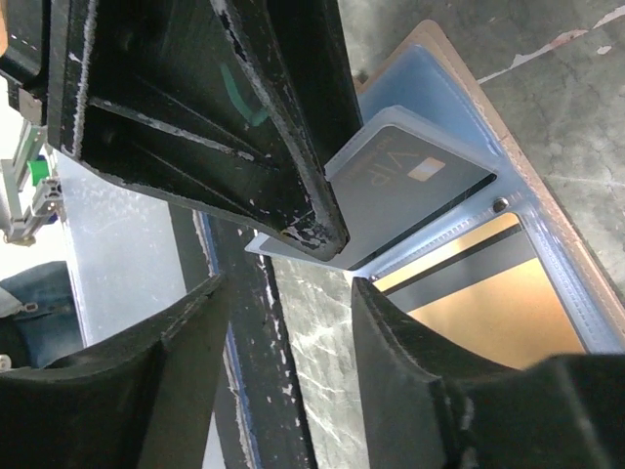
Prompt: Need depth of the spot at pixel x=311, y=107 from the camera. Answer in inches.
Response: 5.8in

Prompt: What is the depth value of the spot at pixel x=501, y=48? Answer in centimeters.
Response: 15.3cm

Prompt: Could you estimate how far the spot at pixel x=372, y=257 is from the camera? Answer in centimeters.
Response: 20.3cm

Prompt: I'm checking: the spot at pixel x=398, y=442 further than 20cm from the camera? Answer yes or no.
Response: No

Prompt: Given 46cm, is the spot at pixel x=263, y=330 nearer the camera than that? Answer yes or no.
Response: Yes

